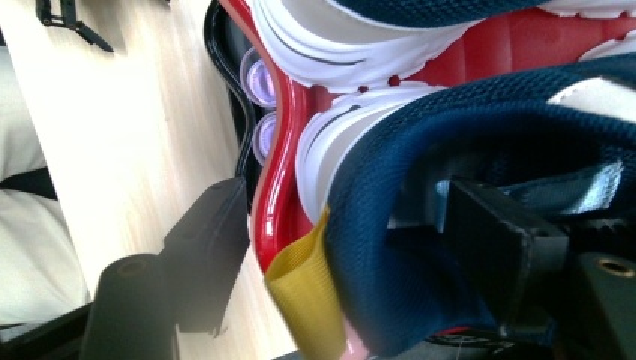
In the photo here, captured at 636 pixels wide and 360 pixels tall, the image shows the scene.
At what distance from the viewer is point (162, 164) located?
441 mm

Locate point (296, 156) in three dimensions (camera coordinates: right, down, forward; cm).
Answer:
(-1.1, -1.2, 16.5)

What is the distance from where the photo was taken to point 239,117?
0.456 meters

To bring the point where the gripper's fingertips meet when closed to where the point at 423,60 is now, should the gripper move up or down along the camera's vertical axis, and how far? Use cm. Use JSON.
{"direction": "up", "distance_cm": 6.0}

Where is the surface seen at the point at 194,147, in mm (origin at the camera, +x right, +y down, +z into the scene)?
(-170, -44, 449)

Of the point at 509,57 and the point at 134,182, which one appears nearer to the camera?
the point at 509,57

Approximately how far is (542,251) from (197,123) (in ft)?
1.458

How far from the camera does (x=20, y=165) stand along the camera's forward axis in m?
0.524

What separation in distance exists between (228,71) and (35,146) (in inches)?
15.60

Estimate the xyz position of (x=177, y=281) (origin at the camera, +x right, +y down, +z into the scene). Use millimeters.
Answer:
(-30, 22, 70)

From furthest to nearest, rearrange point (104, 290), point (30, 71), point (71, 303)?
point (71, 303)
point (30, 71)
point (104, 290)

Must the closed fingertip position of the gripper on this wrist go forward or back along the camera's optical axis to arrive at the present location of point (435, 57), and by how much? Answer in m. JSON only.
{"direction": "forward", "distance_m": 0.036}

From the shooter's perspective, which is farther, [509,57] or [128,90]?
[128,90]

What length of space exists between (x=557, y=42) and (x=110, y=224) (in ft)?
1.626

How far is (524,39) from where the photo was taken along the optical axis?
141 mm

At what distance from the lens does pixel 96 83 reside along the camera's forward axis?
0.409 meters

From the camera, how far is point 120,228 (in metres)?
0.438

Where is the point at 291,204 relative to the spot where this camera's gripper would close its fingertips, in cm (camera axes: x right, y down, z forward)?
(-2.3, 0.7, 6.2)

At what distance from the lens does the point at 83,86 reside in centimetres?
40.6

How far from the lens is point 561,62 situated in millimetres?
141

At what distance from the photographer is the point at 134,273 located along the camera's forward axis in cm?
6.5

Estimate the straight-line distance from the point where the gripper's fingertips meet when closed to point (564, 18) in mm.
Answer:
123

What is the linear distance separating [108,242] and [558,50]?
1.659 ft

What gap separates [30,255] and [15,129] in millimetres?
190

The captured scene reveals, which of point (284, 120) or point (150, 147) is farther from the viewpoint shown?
point (150, 147)

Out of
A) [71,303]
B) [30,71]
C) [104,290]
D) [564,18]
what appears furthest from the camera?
[71,303]
